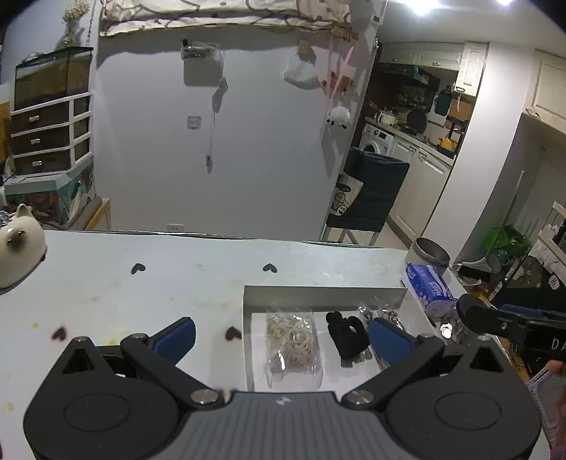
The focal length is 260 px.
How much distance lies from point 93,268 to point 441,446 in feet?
1.801

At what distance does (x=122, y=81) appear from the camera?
2.379 ft

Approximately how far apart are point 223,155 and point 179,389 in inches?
43.26

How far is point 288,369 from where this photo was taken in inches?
13.84

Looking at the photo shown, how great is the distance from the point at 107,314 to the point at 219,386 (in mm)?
219

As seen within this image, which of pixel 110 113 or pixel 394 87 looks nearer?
pixel 110 113

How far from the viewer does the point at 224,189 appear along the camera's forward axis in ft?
3.699

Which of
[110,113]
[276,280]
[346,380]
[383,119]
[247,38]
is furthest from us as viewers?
[383,119]

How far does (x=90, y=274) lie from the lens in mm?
403

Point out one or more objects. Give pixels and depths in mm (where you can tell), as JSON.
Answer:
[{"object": "shallow white tray", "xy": [325, 294], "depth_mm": 441}, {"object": "blue tissue pack", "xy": [430, 287], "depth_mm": 480}, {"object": "white cat-shaped teapot", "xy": [18, 244]}]

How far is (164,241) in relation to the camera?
520 millimetres

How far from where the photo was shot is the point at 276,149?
105.2cm

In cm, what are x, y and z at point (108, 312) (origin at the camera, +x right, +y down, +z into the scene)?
(-28.3, 8.7, 35.5)

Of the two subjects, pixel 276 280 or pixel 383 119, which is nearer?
pixel 276 280

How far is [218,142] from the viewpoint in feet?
3.256

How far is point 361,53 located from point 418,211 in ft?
5.096

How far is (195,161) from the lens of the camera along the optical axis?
1.025 m

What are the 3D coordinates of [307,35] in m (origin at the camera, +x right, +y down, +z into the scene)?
(0.095, -0.853, 0.736)
